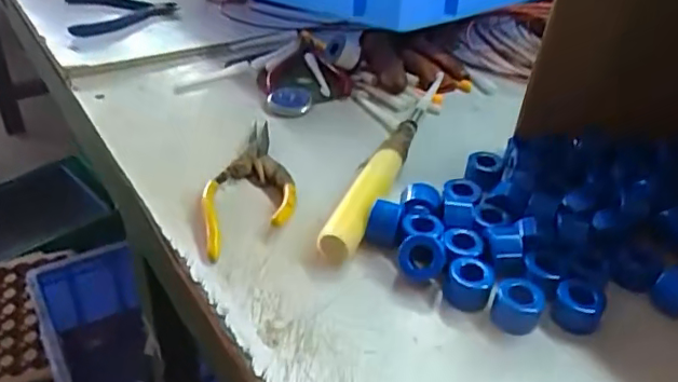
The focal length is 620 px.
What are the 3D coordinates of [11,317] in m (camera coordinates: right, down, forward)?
(-0.626, 0.242, 1.185)

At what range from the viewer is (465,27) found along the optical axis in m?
0.720

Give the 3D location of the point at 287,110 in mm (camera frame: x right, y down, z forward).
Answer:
(-46, -73, 560)

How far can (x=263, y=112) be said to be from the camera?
1.867 feet

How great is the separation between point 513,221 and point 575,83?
0.607ft

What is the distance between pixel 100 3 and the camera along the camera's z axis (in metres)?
0.933

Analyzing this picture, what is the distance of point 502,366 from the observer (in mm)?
333

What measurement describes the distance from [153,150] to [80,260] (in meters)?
0.652

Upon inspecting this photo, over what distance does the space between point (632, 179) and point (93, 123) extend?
43.3cm

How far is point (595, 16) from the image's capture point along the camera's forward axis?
1.541 feet

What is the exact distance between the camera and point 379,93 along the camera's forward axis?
0.614m

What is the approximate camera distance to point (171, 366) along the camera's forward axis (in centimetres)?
60.7

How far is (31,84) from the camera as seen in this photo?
228.2cm

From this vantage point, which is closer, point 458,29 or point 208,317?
point 208,317

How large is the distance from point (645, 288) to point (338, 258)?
187 millimetres

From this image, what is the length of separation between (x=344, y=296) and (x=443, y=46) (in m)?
0.442

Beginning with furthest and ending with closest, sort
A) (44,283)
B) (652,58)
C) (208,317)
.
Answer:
(44,283)
(652,58)
(208,317)

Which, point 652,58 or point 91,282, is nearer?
point 652,58

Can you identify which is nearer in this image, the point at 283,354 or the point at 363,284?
the point at 283,354

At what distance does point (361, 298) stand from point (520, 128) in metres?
0.247

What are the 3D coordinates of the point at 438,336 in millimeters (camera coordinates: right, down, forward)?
(55, 80, 342)

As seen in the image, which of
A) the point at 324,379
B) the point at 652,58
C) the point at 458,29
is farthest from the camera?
the point at 458,29

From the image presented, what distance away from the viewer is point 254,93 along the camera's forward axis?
1.974 feet
